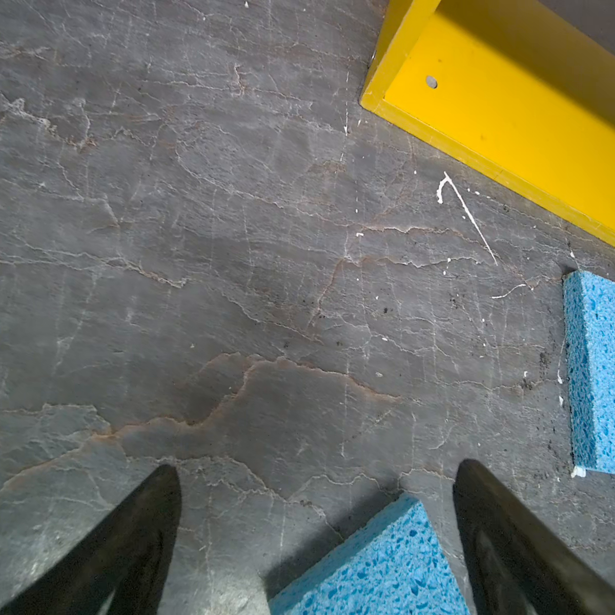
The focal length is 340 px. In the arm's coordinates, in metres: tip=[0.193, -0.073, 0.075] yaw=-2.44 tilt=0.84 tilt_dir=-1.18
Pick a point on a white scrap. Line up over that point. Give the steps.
White scrap: pixel (467, 212)
Going straight down, the gripper lands at: (266, 461)
Offset right in the image ≈ 0.133 m
Offset up in the image ≈ 0.142 m
Image right, in the arm's axes = (cos(yaw), sin(yaw)) = (cos(-2.44), sin(-2.44)) = (-0.764, -0.645)
Image up, in the arm's axes = (-sin(yaw), cos(yaw)) = (0.645, -0.764)
Move = offset right * image right + offset up * image up = 0.133 * (-0.764, -0.645) + 0.142 * (0.645, -0.764) = (-0.010, -0.194) m
Goal = tip + move = (0.193, -0.073) + (-0.010, -0.194) = (0.183, -0.267) m
Length of the move = sqrt((-0.010)^2 + (-0.194)^2) = 0.194 m
Lined up already (within 0.02 m)? 0.194 >= 0.02, so no
